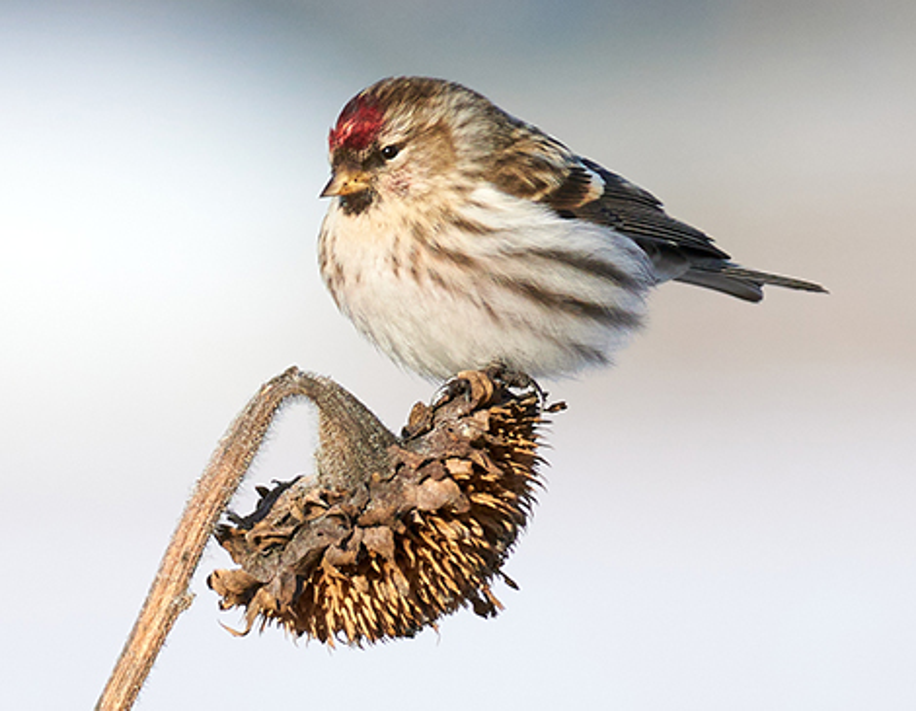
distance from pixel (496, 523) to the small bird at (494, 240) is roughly 116 millimetres
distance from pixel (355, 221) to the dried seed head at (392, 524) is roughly 124 millimetres
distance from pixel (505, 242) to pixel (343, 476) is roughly 128 millimetres
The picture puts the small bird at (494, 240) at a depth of 439 millimetres.
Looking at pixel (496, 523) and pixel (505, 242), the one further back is pixel (505, 242).
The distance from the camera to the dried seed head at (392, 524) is 328 millimetres.
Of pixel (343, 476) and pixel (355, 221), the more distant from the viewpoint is pixel (355, 221).
